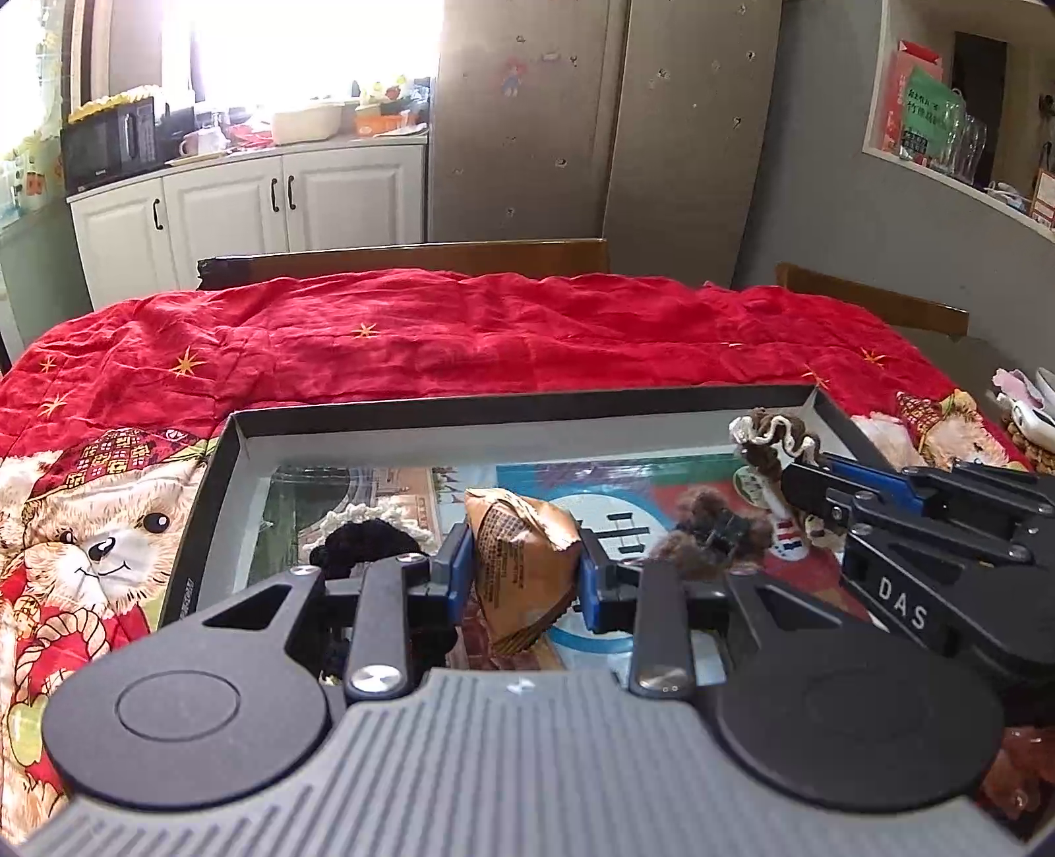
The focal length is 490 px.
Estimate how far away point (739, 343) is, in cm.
38.0
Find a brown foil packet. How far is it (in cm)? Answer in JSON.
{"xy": [529, 546], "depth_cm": 12.7}
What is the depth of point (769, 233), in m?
1.256
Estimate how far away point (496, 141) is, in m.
1.037
